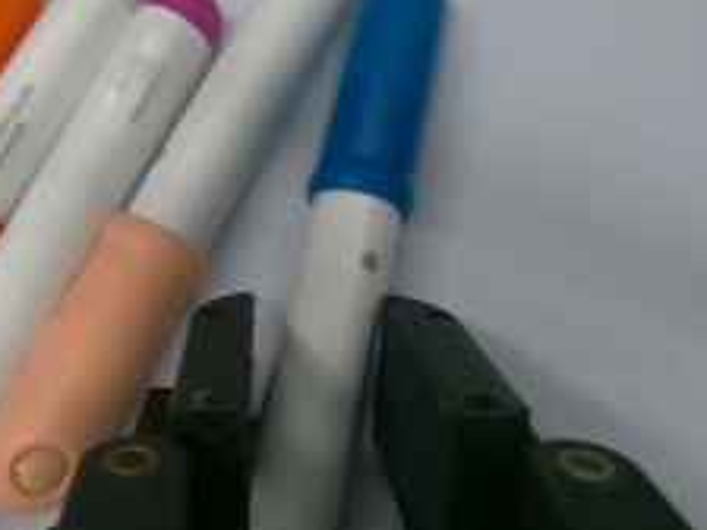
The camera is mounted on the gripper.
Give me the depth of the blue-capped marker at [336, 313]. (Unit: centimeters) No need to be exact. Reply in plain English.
From the viewpoint of this photo, the blue-capped marker at [336, 313] is 9cm away.
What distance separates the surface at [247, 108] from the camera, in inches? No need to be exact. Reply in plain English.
The camera sees the surface at [247, 108] at a depth of 5in.
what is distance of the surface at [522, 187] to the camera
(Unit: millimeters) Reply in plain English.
The z-distance from the camera to the surface at [522, 187] is 128mm.
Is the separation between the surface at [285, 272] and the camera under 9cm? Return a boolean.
False
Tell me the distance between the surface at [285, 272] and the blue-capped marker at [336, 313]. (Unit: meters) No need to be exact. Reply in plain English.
The direct distance between the surface at [285, 272] and the blue-capped marker at [336, 313] works out to 0.03m.
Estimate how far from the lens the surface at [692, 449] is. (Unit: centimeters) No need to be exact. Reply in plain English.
Along the camera's viewing axis, the surface at [692, 449] is 12cm out.
